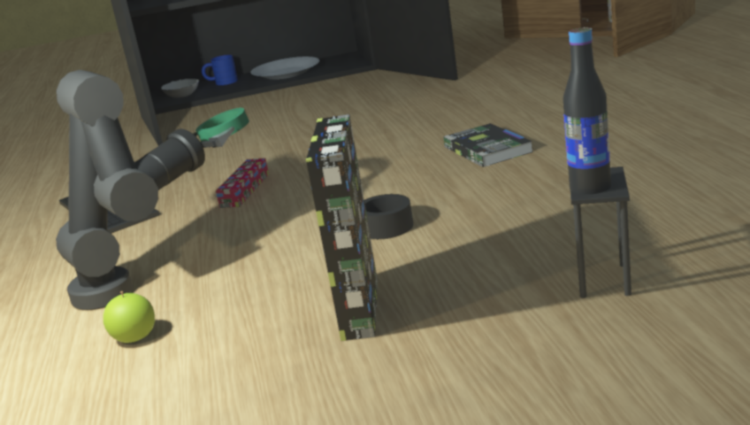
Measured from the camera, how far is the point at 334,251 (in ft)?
4.166

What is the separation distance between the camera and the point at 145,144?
2.474m

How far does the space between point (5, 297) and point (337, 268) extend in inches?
29.42

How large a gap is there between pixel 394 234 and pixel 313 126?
0.822m

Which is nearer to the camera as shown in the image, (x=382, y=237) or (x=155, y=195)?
(x=155, y=195)

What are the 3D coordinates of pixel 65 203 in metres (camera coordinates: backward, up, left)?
(-2.070, 0.022, 0.719)

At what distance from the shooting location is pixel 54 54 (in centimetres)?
410.6

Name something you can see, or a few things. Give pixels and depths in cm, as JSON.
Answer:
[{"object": "bottle", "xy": [585, 119], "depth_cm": 123.5}, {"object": "box", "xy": [343, 226], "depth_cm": 125.4}]

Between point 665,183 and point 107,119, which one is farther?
point 665,183

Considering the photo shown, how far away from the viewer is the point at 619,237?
1389 millimetres

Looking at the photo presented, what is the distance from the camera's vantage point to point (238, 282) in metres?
1.567

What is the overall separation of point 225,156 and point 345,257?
3.502 ft

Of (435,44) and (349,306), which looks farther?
(435,44)

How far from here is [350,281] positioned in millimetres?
1288

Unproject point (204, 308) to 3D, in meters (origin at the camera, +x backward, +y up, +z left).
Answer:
(-1.496, -0.161, 0.286)

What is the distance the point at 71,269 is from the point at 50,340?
0.287 m

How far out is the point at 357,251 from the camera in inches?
49.95

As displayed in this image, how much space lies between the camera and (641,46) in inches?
103.03
